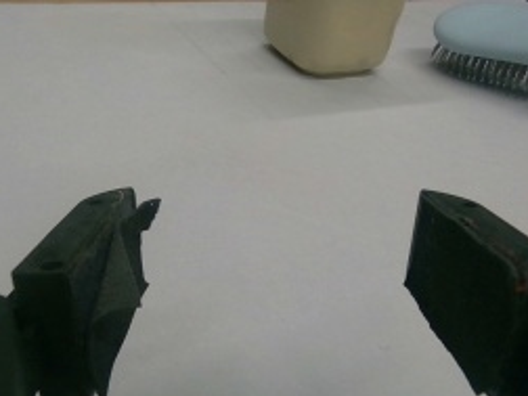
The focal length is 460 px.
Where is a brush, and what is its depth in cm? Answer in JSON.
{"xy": [512, 36], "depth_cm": 35.4}
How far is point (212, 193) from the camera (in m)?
0.219
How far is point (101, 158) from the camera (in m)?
0.227
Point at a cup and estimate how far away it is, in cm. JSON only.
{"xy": [334, 32], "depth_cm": 31.0}
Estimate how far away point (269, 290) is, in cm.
17.9
